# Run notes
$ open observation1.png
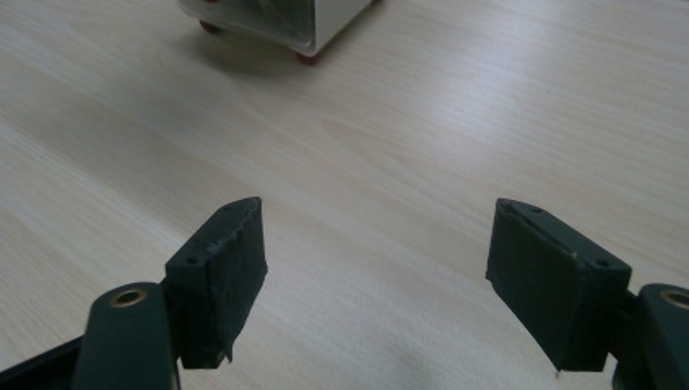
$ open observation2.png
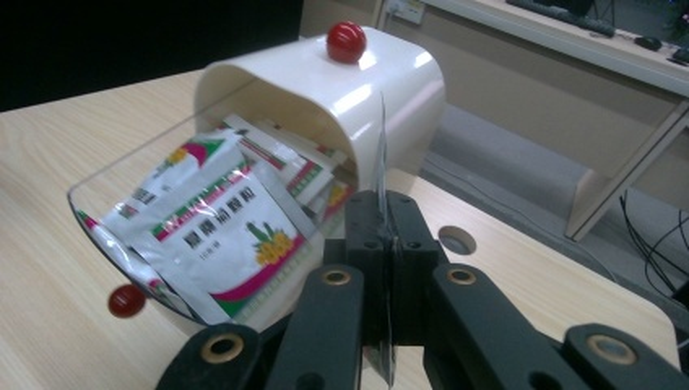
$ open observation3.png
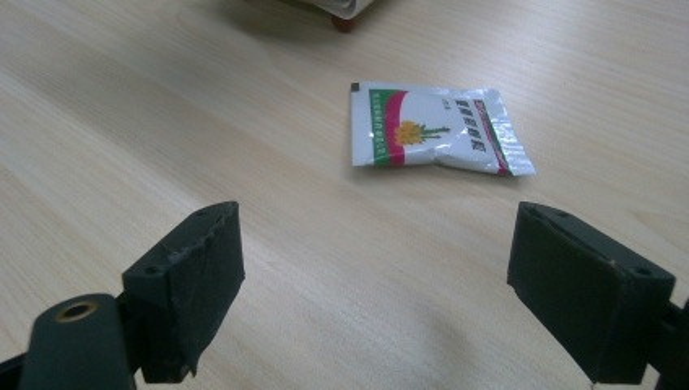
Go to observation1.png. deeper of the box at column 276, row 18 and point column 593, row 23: Point column 593, row 23
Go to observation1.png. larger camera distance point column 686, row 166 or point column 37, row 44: Point column 37, row 44
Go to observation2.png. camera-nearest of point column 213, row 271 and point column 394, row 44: Point column 213, row 271
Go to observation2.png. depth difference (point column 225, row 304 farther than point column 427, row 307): 4 inches
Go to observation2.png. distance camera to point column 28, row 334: 10 inches
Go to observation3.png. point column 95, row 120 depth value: 7 inches
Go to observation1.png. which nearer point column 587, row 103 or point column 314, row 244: Point column 314, row 244
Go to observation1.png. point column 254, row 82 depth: 10 inches
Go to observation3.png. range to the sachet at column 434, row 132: 7 inches
